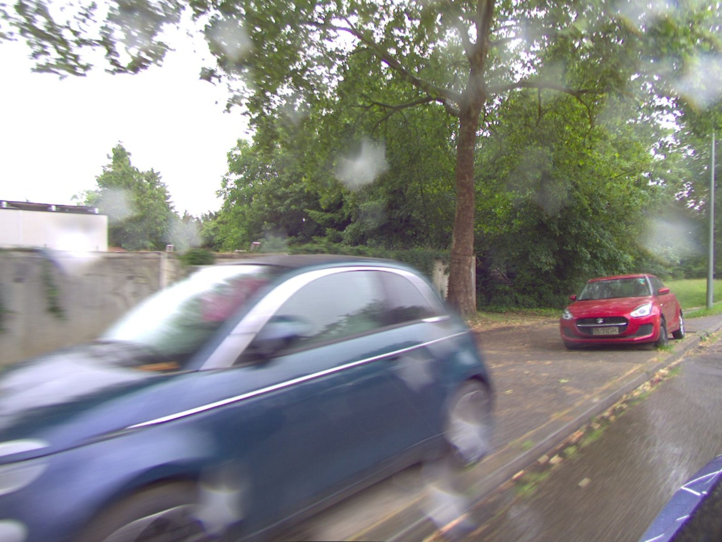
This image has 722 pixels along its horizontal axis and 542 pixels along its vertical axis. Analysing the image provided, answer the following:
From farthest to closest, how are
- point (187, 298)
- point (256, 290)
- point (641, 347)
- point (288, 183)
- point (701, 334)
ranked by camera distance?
1. point (288, 183)
2. point (701, 334)
3. point (641, 347)
4. point (187, 298)
5. point (256, 290)

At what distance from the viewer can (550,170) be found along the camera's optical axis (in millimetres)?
18864

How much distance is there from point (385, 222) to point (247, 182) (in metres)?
13.9

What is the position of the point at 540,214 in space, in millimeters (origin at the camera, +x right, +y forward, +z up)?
(7445, 19163, 2262)

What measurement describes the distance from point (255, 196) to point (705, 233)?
126 feet

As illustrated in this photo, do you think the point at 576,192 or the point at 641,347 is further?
the point at 576,192

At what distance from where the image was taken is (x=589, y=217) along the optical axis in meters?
22.7

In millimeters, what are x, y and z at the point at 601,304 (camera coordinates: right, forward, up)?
(4529, 8766, -597)

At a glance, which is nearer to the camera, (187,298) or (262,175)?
(187,298)

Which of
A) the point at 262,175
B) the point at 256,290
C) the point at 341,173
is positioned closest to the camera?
the point at 256,290

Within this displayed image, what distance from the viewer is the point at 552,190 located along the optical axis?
1876 centimetres

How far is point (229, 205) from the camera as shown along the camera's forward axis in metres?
36.7

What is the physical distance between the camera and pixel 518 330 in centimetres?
1269

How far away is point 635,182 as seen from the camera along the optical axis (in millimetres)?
23395

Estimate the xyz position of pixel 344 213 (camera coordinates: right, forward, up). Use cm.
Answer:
(-110, 2764, 342)

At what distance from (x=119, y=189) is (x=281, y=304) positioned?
42235mm

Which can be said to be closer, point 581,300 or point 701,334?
point 581,300

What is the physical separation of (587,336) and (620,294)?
127 cm

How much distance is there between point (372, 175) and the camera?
21.2m

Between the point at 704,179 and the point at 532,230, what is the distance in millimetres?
25189

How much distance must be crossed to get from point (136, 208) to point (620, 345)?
41040 mm

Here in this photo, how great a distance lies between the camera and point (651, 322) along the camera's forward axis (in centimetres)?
836

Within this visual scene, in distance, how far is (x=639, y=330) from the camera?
27.4 feet
